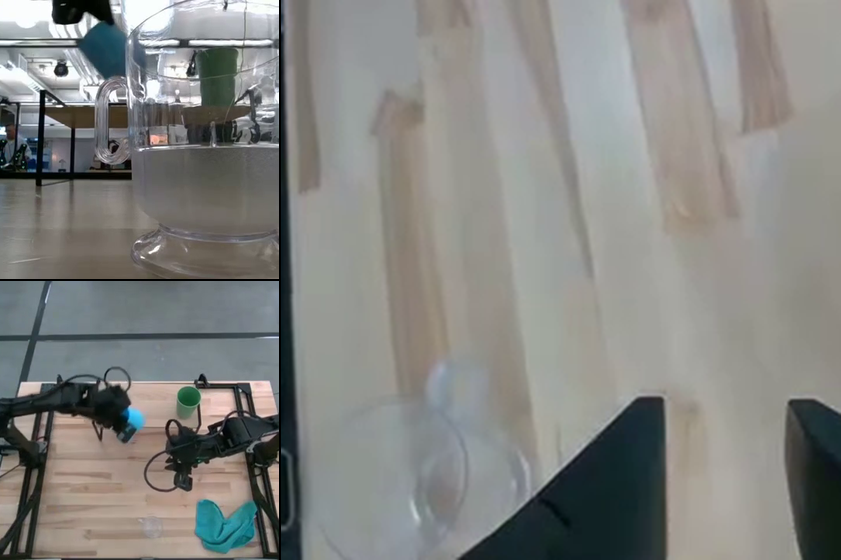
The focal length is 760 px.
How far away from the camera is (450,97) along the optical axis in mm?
500

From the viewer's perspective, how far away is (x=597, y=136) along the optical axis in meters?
0.46

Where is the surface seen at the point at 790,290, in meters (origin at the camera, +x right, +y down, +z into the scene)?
(0.122, 0.005, 0.391)

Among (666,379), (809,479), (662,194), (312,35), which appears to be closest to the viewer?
(809,479)

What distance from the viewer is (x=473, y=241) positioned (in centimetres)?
46.2

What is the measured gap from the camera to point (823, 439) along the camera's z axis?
0.289ft

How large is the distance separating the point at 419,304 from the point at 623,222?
0.13 m

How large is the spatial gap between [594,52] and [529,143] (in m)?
0.07

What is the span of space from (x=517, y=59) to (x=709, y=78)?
125mm

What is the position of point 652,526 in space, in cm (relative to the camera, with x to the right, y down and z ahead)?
(0.9, 2.5, 7.6)

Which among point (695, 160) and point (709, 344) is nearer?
point (709, 344)

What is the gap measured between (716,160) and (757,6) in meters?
0.10

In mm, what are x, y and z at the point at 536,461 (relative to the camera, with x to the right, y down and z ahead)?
(-12, 96, 408)

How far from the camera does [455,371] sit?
439 mm

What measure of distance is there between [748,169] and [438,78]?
0.21 meters

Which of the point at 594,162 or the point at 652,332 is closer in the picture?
the point at 652,332

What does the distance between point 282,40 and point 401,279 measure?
212 mm

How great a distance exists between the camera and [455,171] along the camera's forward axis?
0.48 meters

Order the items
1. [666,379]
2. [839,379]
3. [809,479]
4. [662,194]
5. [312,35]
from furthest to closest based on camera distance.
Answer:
[312,35] > [662,194] > [666,379] > [839,379] > [809,479]

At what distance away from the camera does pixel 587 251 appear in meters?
0.44

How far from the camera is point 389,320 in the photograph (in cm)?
46.2

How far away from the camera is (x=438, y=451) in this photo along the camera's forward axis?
1.402 ft

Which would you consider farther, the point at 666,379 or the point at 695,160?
the point at 695,160
